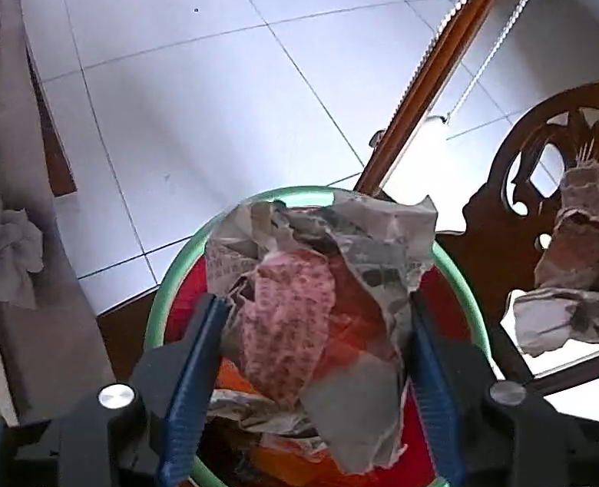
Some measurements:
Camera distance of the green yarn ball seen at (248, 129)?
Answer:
no green yarn ball in view
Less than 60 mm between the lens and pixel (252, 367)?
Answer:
no
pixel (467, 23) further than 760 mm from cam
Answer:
no
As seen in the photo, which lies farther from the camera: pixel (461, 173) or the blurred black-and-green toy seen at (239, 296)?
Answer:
blurred black-and-green toy not found
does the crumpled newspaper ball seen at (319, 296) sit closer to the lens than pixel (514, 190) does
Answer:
yes
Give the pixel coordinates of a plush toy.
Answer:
plush toy not found
